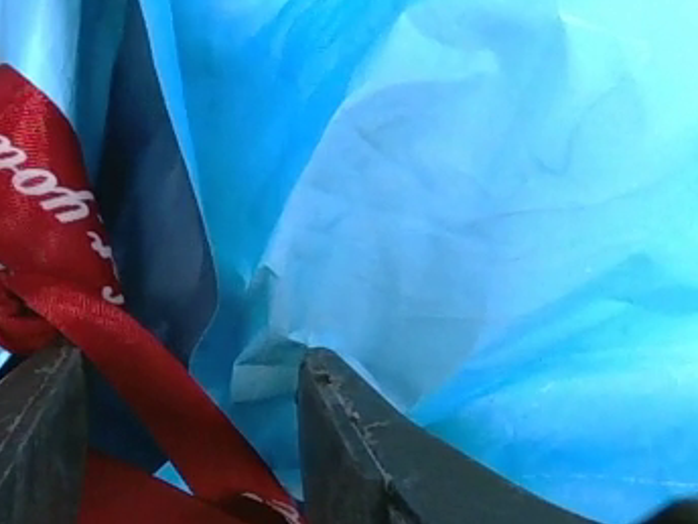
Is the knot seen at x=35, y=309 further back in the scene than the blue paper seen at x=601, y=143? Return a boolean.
false
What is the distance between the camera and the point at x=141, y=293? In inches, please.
6.5 inches
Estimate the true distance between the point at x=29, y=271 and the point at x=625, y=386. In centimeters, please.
12.9 centimeters
